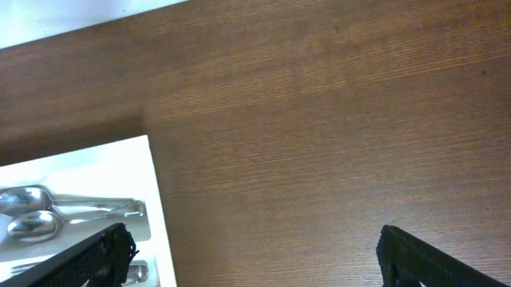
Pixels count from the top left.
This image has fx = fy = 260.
| required lateral move for the spoon seen at [24, 199] | Left |
| forward distance from the gripper tips along the gripper's axis to the spoon seen at [24, 199] | 7.8 in |
